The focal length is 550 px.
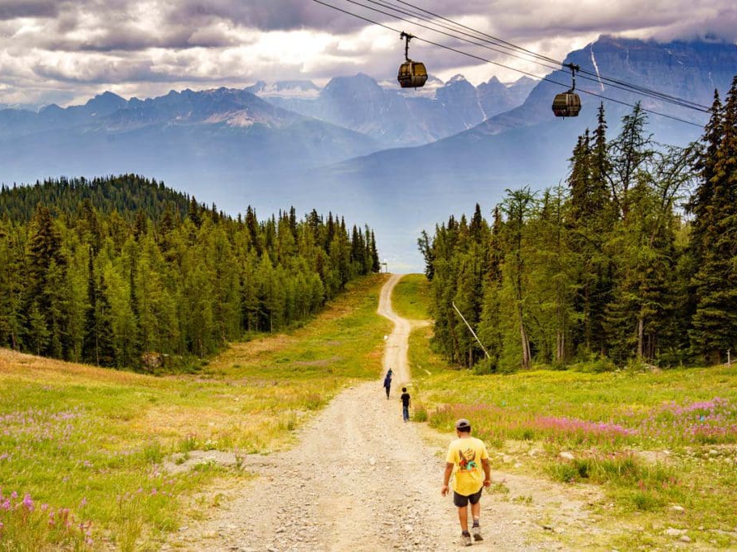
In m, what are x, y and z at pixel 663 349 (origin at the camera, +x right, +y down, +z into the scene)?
(23.57, 5.88, 44.00)

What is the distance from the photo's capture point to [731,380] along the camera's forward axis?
1110 inches

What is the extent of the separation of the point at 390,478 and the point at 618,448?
6.89 meters

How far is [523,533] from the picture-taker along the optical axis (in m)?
10.9

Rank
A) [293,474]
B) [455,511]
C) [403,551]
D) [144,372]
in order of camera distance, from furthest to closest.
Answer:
[144,372] > [293,474] > [455,511] > [403,551]

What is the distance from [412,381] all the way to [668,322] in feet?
81.4

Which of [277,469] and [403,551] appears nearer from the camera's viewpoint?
[403,551]

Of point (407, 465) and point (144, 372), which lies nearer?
point (407, 465)

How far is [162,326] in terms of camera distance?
7260 centimetres

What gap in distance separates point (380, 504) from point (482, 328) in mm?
48693

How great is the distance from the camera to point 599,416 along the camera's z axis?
21200mm

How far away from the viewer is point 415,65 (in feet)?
79.4

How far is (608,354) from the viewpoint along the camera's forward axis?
47.0 meters

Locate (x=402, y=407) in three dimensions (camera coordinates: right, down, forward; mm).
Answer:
(1861, 7203, 30164)

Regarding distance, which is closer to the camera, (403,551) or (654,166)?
(403,551)

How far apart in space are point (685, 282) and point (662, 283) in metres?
1.93

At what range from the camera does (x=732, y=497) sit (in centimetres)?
1190

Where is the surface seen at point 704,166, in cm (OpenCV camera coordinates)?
(2530, -822, 4153)

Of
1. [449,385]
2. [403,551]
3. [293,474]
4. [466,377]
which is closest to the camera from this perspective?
[403,551]

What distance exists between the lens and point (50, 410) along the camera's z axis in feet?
80.7

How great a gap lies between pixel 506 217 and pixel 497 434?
30.2 meters

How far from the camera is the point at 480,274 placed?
6982cm

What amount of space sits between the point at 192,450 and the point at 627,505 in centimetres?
1439
